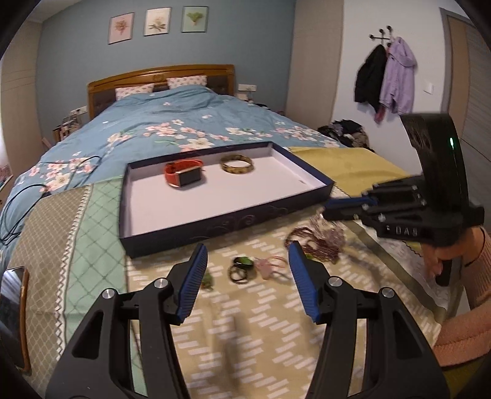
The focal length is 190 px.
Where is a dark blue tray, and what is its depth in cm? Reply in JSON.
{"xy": [233, 222], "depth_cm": 21.1}
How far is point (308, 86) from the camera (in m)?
2.071
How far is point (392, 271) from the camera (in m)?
0.172
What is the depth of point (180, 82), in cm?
168.2
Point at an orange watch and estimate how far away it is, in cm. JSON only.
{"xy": [183, 173], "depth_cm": 27.6}
